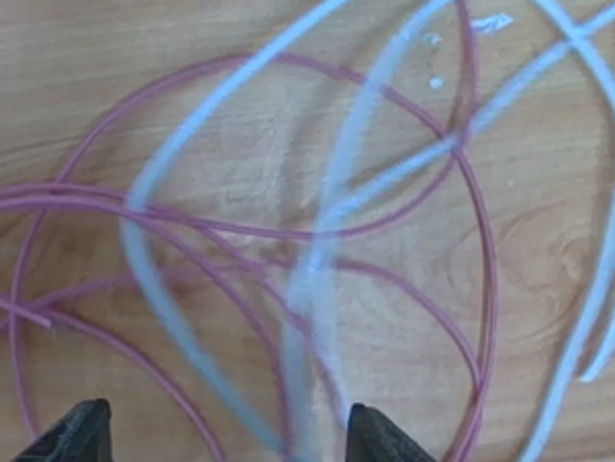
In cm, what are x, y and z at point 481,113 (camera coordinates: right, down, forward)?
(3.1, -2.1, 16.5)

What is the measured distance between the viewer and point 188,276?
15.3 centimetres

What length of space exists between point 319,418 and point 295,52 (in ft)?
0.218

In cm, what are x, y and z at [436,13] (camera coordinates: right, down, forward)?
(2.2, -3.7, 15.9)

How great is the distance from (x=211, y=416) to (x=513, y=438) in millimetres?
63

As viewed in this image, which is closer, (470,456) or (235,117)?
(235,117)

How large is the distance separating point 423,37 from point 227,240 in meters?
0.049

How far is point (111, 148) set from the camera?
14.6 cm

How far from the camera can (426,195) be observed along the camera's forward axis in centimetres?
16.4

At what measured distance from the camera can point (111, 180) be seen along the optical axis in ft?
0.482

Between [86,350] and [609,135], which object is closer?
[86,350]

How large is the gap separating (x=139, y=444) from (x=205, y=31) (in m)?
0.073

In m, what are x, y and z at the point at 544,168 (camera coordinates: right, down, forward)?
(0.044, -0.011, 0.171)

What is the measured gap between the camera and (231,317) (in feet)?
0.514

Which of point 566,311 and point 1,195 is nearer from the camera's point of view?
point 1,195

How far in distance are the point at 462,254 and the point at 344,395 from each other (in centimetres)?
3.4

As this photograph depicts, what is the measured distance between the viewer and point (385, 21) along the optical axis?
0.157m

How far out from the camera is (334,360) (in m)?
0.164

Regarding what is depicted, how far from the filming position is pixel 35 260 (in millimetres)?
145

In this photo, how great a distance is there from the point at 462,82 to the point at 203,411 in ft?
0.247

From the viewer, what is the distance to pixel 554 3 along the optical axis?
0.544 ft
